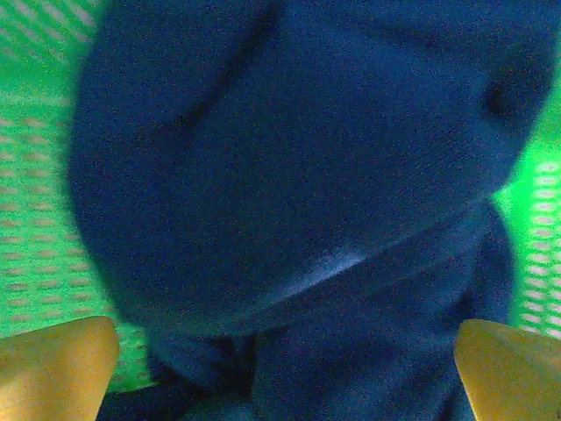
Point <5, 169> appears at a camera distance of 13.5 cm.
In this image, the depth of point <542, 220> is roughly 23.2 cm.
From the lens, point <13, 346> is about 7.3 cm away.
